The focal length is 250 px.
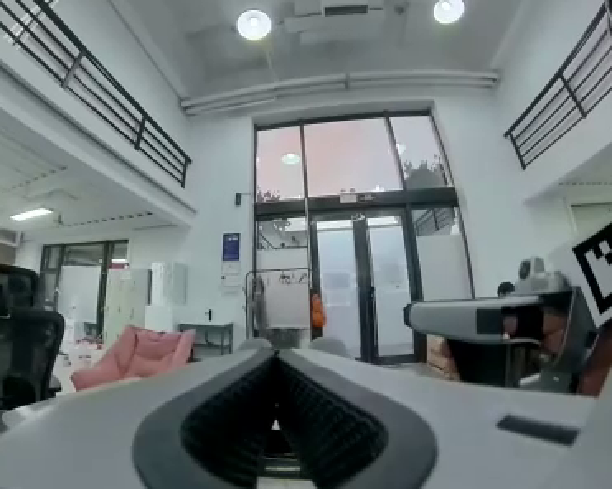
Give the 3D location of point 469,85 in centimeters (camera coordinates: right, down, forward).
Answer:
(344.0, -318.2, 415.3)

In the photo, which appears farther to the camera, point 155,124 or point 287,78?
point 287,78

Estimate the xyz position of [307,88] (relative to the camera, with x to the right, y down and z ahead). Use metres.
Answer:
(0.088, -2.949, 4.231)

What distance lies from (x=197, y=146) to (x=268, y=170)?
1.553 meters

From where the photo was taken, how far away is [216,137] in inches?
173.83

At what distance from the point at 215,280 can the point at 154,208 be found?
1.464 meters

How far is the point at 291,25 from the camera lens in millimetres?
3259

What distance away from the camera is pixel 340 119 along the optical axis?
4659mm

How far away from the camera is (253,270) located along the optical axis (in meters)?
3.912

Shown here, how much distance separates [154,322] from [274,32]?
17.547 ft

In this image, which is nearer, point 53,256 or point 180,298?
point 180,298

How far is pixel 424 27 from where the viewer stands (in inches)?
140.01

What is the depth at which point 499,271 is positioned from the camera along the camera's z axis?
11.631ft

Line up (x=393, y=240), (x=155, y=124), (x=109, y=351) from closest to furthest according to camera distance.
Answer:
(x=109, y=351) → (x=155, y=124) → (x=393, y=240)

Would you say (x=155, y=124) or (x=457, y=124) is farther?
(x=457, y=124)

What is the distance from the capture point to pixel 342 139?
179.33 inches

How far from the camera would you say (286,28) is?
3.317m

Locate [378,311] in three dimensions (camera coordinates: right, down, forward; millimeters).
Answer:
(1149, 1052, 3848)

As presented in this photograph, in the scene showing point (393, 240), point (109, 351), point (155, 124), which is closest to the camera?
point (109, 351)

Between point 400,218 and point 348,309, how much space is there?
5.708 feet

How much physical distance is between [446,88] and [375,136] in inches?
76.38

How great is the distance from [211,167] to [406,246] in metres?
3.712

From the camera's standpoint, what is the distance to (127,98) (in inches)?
98.89
